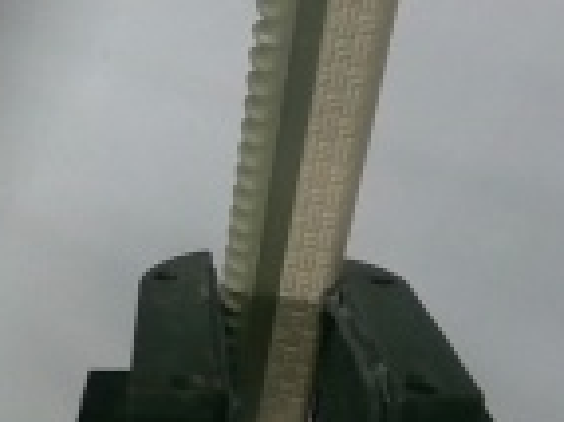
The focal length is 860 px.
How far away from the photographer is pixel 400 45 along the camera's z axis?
24.4 cm

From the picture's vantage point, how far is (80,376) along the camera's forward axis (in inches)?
10.16

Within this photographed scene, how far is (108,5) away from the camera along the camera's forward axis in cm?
30.5

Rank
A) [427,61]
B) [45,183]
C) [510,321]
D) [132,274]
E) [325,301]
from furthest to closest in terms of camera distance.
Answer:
[45,183] > [132,274] > [427,61] > [510,321] > [325,301]

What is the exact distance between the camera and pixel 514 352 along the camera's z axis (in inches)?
7.97

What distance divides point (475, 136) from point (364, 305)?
13.9 cm

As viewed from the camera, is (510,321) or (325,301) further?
(510,321)

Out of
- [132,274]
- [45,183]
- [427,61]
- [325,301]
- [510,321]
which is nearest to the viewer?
[325,301]

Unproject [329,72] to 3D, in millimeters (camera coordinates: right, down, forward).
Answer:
(4, -14, 87)

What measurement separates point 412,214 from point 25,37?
17.5 centimetres

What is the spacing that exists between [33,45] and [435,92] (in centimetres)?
16.0

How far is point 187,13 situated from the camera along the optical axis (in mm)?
286

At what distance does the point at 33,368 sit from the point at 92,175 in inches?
2.62

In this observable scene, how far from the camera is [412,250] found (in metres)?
0.22

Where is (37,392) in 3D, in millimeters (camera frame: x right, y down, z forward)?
(-78, 58, 265)

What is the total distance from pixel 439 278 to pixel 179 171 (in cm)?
9.1

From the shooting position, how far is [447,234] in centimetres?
21.9

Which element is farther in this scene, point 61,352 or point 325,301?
point 61,352

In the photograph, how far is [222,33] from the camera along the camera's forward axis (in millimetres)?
276

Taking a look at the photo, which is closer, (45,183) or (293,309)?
(293,309)

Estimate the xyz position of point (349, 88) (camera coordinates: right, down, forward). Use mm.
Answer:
(6, -12, 88)

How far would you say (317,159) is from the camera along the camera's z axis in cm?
9.1
